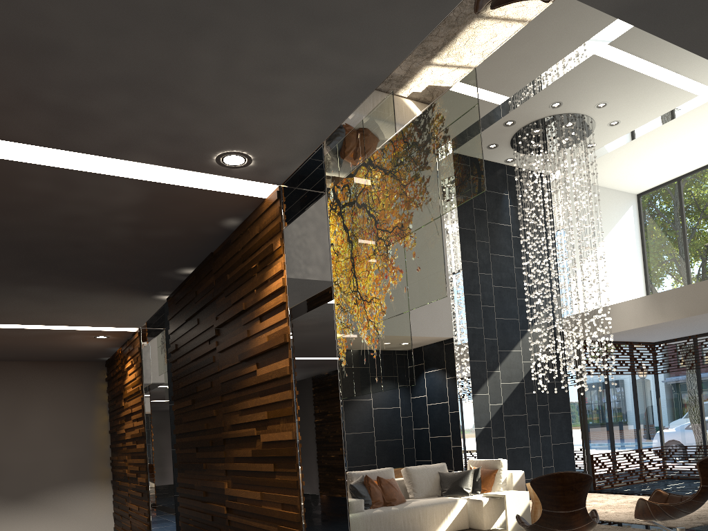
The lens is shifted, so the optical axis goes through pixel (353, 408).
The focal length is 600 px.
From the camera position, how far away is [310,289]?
3536 millimetres

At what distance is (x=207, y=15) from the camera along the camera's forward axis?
6.80ft

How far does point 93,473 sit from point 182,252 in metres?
6.04

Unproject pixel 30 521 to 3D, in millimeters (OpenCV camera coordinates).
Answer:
(-4841, 1691, 8929)

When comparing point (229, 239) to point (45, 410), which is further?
point (45, 410)

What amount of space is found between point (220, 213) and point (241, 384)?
1.13m

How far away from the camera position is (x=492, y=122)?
29.9ft

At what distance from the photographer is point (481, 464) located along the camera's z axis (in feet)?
27.2

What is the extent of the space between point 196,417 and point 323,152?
272 cm

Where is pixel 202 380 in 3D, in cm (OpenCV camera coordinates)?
(-127, -23, 498)

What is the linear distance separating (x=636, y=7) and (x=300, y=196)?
76.1 inches

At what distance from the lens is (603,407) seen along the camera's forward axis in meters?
11.4

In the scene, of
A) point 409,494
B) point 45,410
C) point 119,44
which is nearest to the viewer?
point 119,44

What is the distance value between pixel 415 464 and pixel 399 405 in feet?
3.65

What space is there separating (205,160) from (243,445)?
189 centimetres

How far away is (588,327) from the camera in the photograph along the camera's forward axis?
8859 millimetres

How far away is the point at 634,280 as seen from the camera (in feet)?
40.0

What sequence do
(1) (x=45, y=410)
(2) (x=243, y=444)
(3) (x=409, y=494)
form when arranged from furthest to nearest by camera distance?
(1) (x=45, y=410), (3) (x=409, y=494), (2) (x=243, y=444)

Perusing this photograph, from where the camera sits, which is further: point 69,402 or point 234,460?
point 69,402

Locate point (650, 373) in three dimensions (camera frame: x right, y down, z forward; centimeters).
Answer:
(599, -72, 1205)

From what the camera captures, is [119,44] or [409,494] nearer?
[119,44]

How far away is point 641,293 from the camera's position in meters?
12.3

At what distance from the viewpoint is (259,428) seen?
387 centimetres
